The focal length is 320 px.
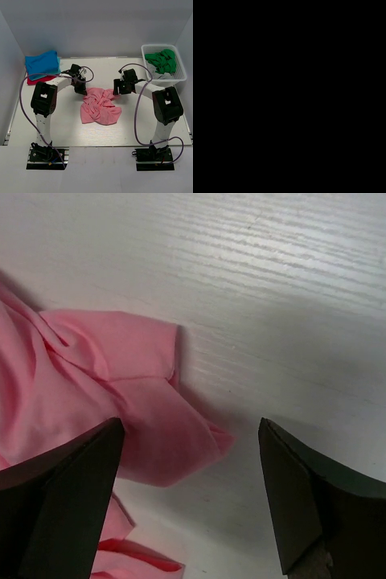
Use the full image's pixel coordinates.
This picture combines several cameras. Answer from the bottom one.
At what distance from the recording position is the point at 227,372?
0.162 meters

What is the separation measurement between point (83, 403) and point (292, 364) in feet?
0.329

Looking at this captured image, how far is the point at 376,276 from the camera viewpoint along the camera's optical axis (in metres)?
0.134

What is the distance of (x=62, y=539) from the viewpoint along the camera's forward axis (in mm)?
86

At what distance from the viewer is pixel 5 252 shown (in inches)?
7.14

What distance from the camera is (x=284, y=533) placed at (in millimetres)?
100

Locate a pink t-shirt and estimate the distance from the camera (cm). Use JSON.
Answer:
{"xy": [43, 378], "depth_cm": 14.8}

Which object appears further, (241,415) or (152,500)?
(152,500)

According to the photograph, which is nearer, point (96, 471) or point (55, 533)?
point (55, 533)

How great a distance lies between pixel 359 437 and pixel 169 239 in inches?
5.30

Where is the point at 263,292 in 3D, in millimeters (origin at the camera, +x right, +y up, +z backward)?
(34, 44, -148)

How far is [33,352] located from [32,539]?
4.10 inches

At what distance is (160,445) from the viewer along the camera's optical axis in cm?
14.9

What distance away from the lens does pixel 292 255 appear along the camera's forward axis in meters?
0.141

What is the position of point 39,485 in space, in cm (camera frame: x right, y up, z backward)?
(-3.6, -2.4, -7.5)

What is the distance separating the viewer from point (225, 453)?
168 mm

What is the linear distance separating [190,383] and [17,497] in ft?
0.368
